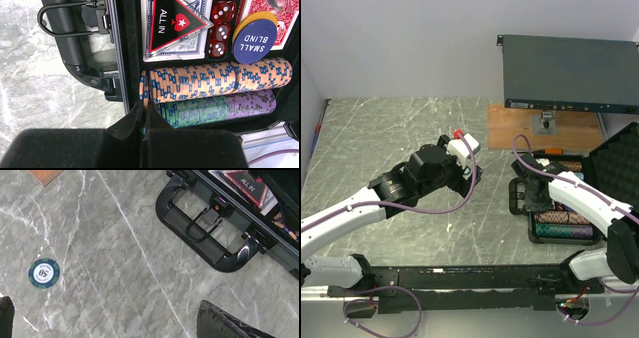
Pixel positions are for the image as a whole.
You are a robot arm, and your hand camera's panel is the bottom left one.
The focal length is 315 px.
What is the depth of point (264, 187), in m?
0.39
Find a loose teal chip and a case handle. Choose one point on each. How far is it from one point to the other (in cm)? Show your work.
Loose teal chip: at (44, 273), depth ≈ 40.5 cm
Case handle: at (189, 229), depth ≈ 38.9 cm
Offset in the image plane ≈ 19.2 cm
Depth offset = 40.5 - 38.9 = 1.6 cm
Total distance = √(offset in the image plane² + depth offset²) = √(19.2² + 1.6²) = 19.3 cm
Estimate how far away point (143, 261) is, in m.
0.40
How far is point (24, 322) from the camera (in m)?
0.39
